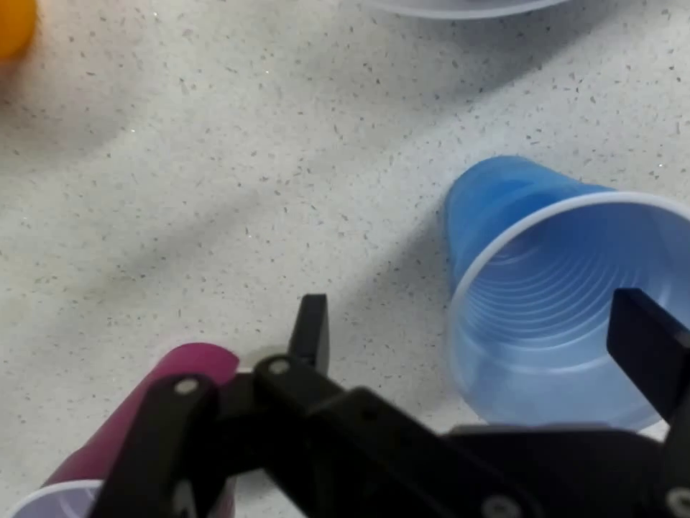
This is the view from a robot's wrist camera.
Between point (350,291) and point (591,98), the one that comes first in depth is point (591,98).
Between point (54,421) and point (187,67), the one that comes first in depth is point (187,67).
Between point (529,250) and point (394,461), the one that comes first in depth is point (394,461).
